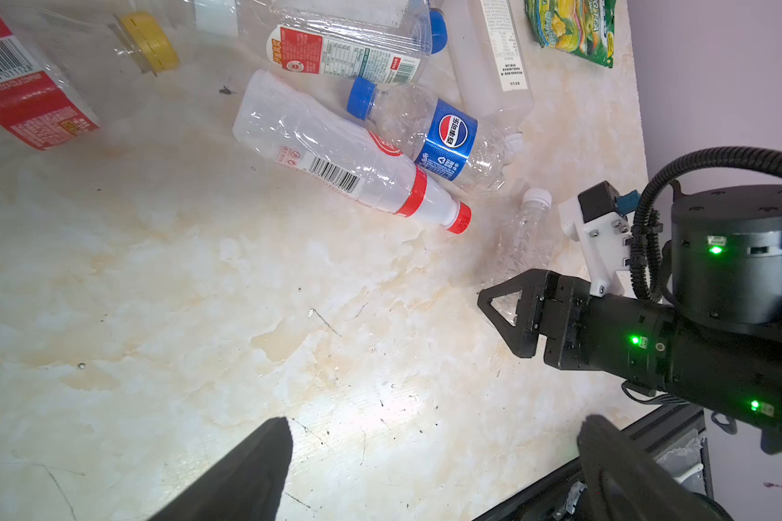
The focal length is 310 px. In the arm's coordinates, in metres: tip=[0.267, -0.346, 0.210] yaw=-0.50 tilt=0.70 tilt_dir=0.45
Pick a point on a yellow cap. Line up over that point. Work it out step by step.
Yellow cap: pixel (142, 27)
Where the gripper would land: (330, 341)
Offset right in the image ~ -0.125 m
Offset up in the image ~ 0.193 m
Image right, in the arm's axes = (cos(yaw), sin(yaw)) = (cos(-0.50), sin(-0.50)) = (0.878, -0.479)
Image up, in the arm's axes = (-sin(yaw), cos(yaw)) = (0.479, 0.878)
Move = offset right * image right + offset up * image up = -0.125 * (0.878, -0.479) + 0.193 * (0.479, 0.878) = (-0.017, 0.229) m
Target = tip + move = (0.267, -0.346) + (-0.017, 0.229) = (0.250, -0.117) m
Length of the move = sqrt((-0.017)**2 + 0.229**2) = 0.230 m
Lined up to begin with (within 0.02 m)? 0.230 >= 0.02, so no
